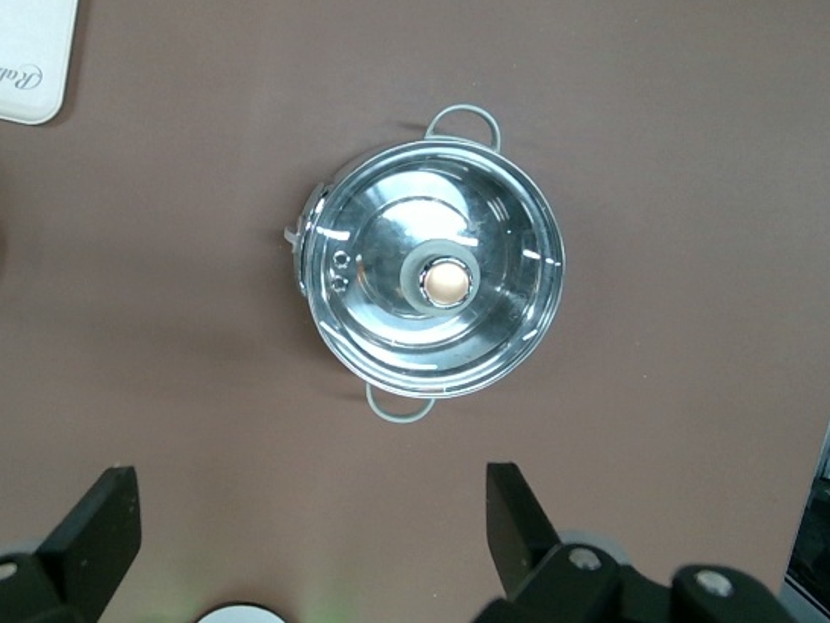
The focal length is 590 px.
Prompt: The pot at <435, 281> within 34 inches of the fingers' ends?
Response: yep

